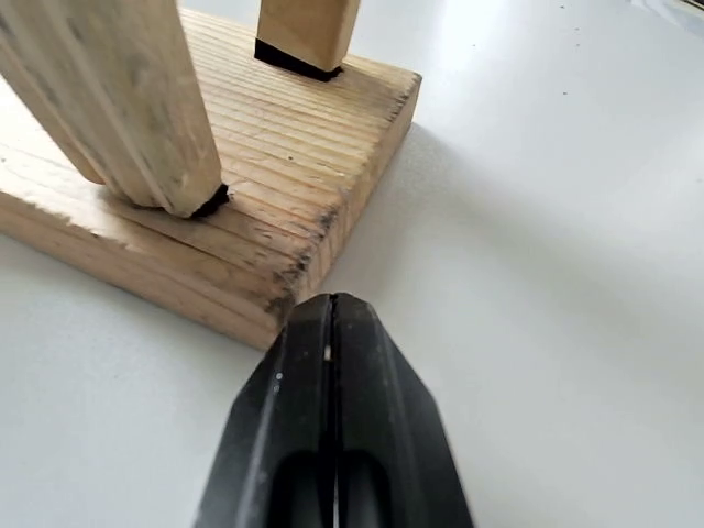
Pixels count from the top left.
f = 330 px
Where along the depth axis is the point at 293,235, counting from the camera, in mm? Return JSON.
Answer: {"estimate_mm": 97}
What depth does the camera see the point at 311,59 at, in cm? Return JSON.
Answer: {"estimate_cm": 14.8}
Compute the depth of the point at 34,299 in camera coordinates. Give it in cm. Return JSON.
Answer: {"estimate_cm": 9.9}
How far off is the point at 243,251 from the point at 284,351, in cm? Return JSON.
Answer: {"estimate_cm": 3.3}
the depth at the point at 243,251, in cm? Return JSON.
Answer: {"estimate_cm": 9.2}
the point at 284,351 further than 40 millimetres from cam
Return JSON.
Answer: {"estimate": true}
